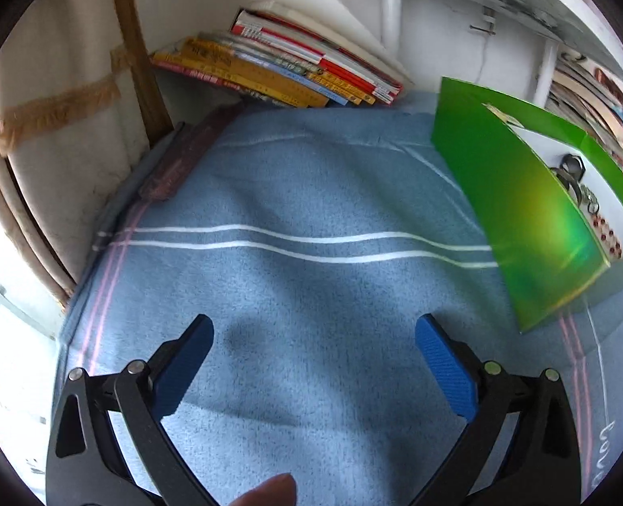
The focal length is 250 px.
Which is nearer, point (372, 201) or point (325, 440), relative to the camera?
point (325, 440)

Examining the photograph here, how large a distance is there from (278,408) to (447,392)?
7.1 cm

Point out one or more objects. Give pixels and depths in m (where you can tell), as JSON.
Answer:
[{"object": "green box", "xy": [525, 215]}, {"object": "jewelry", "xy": [586, 204]}, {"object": "blue blanket", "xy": [313, 191], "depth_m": 0.171}]

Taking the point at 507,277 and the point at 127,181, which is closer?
the point at 507,277

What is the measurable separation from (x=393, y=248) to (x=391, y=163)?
9.2cm

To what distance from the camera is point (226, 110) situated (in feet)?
0.923

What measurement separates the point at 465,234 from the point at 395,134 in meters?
0.132

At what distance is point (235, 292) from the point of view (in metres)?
0.129

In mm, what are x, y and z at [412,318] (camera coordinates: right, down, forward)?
(50, 33, 113)

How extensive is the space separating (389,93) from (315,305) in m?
0.269

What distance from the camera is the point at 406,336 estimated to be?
0.357ft

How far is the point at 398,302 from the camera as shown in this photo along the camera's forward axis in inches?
4.68

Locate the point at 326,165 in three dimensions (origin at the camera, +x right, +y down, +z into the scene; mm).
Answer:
(12, -69, 187)

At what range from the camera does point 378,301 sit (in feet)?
0.396

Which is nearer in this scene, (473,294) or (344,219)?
(473,294)

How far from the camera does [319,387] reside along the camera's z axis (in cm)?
9.8

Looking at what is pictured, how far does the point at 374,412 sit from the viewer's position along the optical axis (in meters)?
0.089

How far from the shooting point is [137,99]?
155mm
